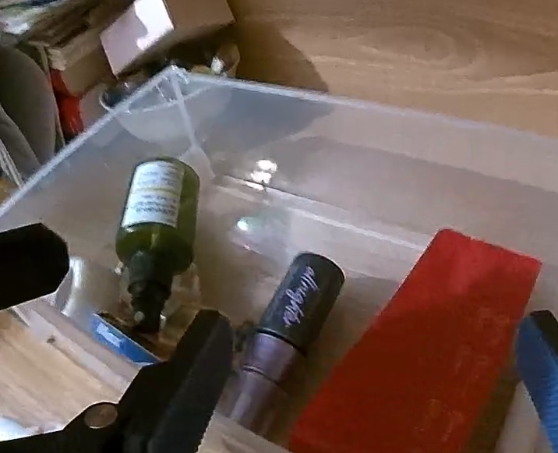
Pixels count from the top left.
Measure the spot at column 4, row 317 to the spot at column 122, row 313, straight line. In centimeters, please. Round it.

11 cm.

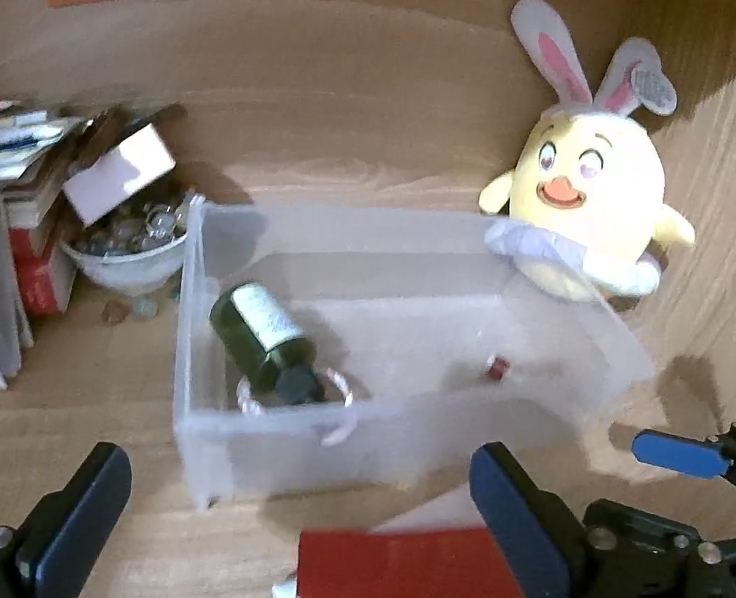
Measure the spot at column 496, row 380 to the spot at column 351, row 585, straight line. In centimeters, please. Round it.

17 cm.

